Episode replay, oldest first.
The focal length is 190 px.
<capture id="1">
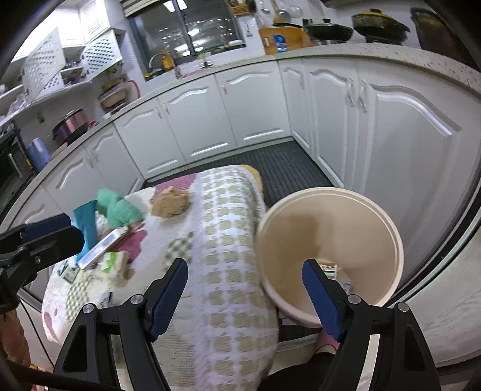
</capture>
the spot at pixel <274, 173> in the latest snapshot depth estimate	119 cm
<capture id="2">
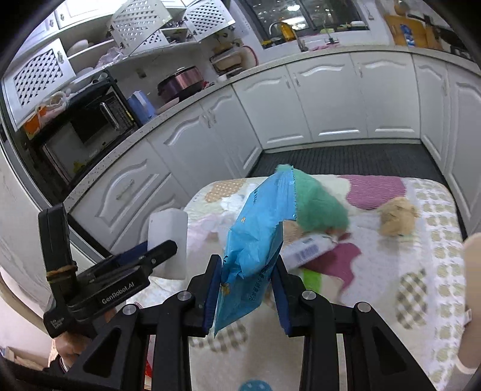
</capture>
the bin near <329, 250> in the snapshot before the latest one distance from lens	45 cm
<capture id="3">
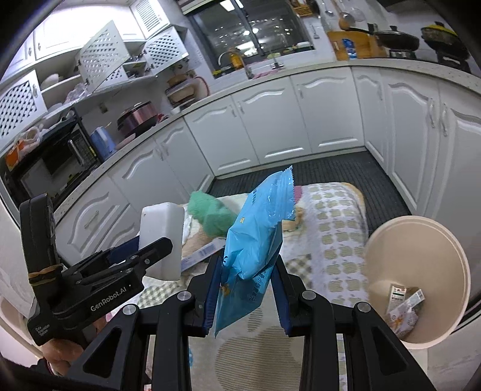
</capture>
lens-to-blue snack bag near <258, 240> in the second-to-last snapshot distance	9 cm
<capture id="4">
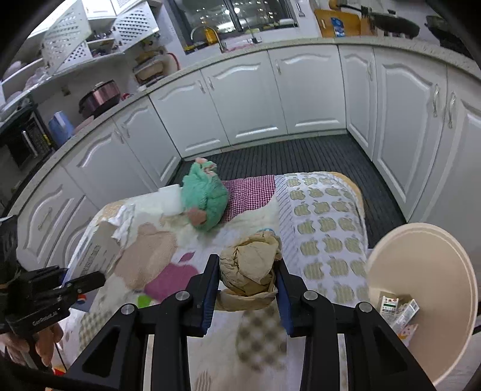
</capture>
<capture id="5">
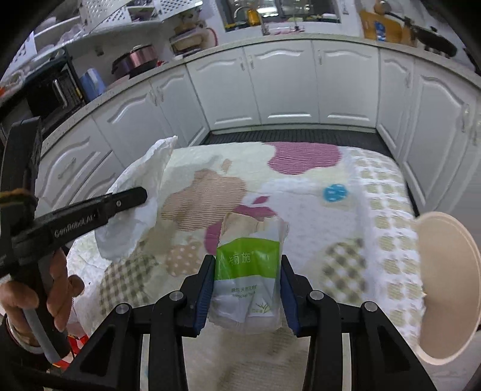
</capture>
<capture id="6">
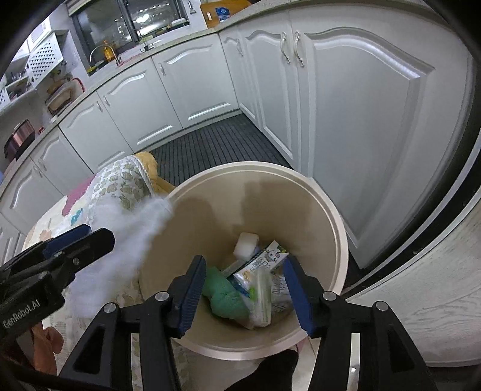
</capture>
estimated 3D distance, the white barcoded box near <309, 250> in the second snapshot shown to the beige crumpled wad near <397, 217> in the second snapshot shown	12 cm
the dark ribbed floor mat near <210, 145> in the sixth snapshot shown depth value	115 cm
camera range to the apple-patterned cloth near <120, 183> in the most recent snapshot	22 cm
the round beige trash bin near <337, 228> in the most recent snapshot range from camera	19 cm
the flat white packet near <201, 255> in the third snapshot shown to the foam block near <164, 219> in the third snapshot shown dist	13 cm
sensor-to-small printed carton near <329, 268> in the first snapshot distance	46 cm
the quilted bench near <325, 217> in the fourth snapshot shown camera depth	19 cm
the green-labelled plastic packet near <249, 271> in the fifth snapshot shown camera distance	10 cm
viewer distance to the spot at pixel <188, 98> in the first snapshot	113 cm
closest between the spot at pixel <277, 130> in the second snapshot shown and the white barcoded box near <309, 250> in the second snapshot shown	The white barcoded box near <309, 250> in the second snapshot shown
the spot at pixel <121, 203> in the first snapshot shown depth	30 cm
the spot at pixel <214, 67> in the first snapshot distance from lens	98 cm
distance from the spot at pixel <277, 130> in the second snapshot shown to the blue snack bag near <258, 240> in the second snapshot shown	149 cm
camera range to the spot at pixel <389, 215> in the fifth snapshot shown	16 cm
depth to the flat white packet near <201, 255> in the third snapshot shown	30 cm
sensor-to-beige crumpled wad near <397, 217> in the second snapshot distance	16 cm
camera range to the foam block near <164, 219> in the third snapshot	19 cm
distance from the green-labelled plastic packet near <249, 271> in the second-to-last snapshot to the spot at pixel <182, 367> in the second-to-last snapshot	6 cm
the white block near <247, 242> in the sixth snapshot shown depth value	40 cm
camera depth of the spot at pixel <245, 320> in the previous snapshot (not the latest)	9 cm
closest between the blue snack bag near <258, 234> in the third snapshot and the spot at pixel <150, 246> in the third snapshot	The blue snack bag near <258, 234> in the third snapshot
